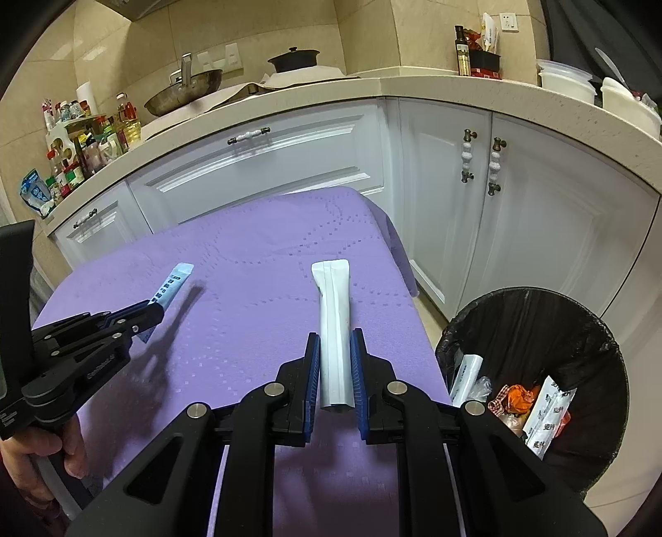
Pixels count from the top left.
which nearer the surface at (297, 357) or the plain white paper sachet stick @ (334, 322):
the plain white paper sachet stick @ (334, 322)
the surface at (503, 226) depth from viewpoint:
16.7 inches
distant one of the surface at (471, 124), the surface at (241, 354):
the surface at (471, 124)
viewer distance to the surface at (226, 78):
31.4 inches
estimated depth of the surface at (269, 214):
12.8 inches
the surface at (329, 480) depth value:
4.0 inches
